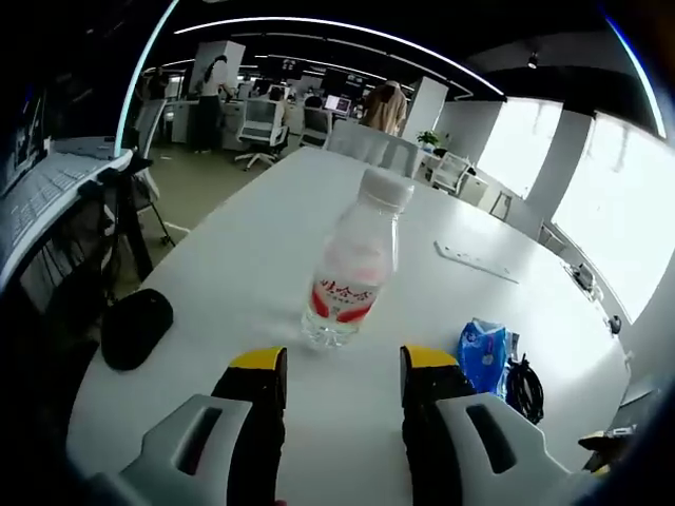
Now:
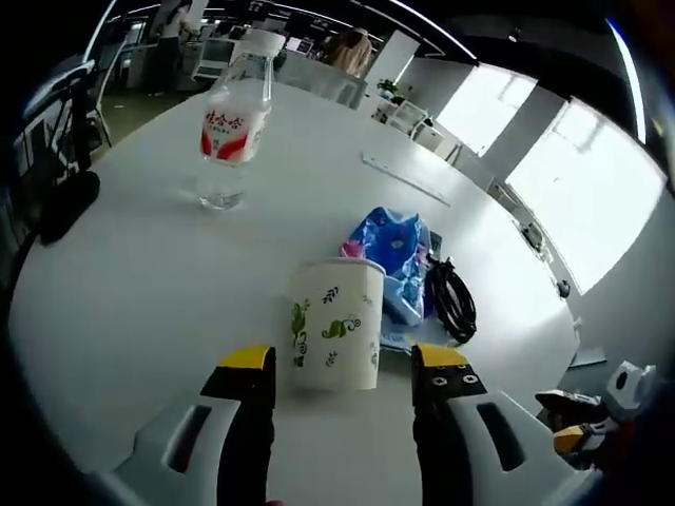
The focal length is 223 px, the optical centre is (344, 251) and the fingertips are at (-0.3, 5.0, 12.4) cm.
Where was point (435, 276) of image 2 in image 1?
[514, 378]
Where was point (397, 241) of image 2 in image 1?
[487, 357]
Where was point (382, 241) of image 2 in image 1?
[475, 359]
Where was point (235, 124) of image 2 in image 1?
[362, 297]
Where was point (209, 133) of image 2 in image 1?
[326, 299]
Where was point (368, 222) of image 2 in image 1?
[463, 342]
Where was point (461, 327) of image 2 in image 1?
[531, 416]
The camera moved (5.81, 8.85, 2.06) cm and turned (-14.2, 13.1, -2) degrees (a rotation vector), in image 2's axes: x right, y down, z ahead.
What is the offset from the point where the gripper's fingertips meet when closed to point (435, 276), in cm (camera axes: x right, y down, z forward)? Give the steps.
In image 1: (514, 378)
Lens distortion: too large to triangulate
Depth by eye ≈ 26.1 cm
Right of the camera ≈ 11.3 cm
Down from the camera ≈ 3.2 cm
Offset = (right, down, depth) - fingertips = (11.3, 3.2, 26.1) - (-0.3, 5.0, 12.4) = (11.6, -1.8, 13.7) cm
Is that point where the fingertips would close? no
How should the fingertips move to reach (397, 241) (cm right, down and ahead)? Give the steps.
In image 1: (487, 357)
Lens distortion: too large to triangulate
Depth by eye ≈ 25.2 cm
Right of the camera = (x - centre x) * depth / focal length = (397 - 344) * 25.2 / 223 = 6.0 cm
Down from the camera = (y - centre y) * depth / focal length = (241 - 251) * 25.2 / 223 = -1.1 cm
Offset = (right, down, depth) - fingertips = (6.0, -1.1, 25.2) - (-0.3, 5.0, 12.4) = (6.3, -6.1, 12.8) cm
Is that point where the fingertips would close? no
